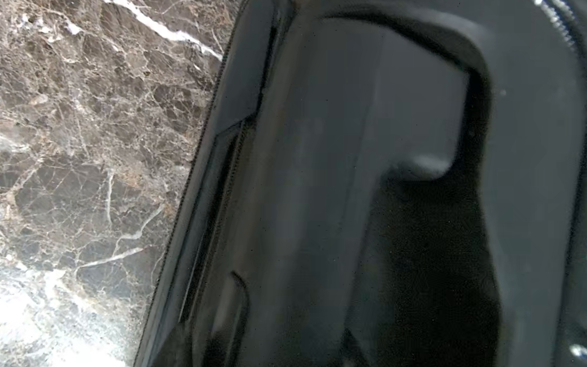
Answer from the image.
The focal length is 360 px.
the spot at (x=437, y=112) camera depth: 79 mm
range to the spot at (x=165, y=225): 270 mm
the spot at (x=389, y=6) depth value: 72 mm
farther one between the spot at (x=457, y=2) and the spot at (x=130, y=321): the spot at (x=130, y=321)
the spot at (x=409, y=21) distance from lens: 75 mm
